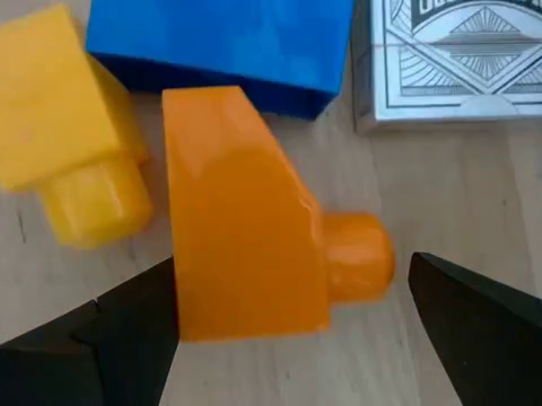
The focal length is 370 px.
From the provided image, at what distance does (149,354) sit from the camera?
3.03 inches

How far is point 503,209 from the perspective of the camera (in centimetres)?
12.5

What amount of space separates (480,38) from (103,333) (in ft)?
0.397

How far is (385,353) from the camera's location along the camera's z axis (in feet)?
0.403

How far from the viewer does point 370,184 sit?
12.2 centimetres

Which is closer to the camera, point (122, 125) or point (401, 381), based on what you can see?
point (122, 125)

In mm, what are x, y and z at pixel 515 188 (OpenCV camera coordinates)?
(83, -5, 125)

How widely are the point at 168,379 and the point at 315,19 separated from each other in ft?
0.380

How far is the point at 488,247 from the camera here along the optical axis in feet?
0.409

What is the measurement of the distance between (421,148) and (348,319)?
0.062 meters

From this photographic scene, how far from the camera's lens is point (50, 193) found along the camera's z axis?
0.091 meters

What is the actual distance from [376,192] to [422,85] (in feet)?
0.118

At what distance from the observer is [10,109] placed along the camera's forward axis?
0.086 m

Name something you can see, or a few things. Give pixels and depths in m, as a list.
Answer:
- orange brick (241, 214): 0.085 m
- white printed packet (477, 56): 0.106 m
- yellow brick (49, 117): 0.087 m
- blue brick (223, 46): 0.089 m

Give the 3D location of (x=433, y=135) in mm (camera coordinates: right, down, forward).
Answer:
(54, -22, 123)

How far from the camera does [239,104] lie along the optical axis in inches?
3.33

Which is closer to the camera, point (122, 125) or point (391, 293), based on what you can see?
point (122, 125)
